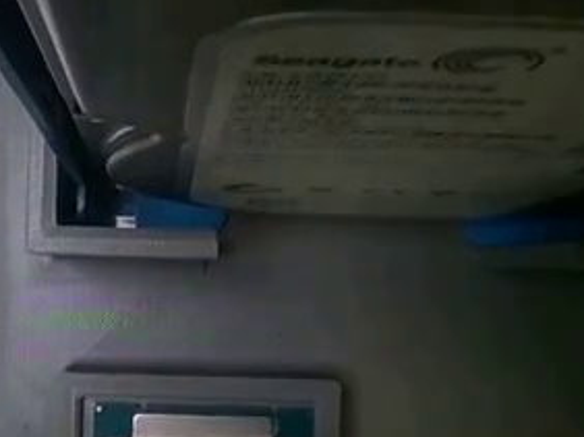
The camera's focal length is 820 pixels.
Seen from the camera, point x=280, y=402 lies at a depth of 16.7 cm.
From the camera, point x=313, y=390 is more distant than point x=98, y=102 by 8.9 cm.
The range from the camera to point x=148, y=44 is 6.1 cm.
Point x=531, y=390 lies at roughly 18.4 cm from the camera.
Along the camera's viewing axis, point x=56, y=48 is 6.4 cm out.
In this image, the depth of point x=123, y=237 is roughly 13.8 cm.
